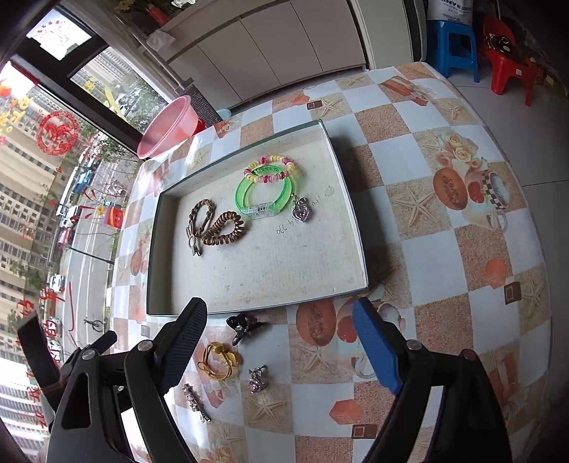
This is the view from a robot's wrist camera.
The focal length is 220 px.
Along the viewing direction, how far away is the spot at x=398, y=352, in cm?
7 centimetres

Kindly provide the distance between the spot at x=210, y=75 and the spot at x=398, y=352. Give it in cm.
152 centimetres

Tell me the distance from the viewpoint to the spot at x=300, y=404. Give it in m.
0.18 metres

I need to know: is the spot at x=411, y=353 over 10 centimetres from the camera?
No

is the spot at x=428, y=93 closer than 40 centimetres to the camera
Yes

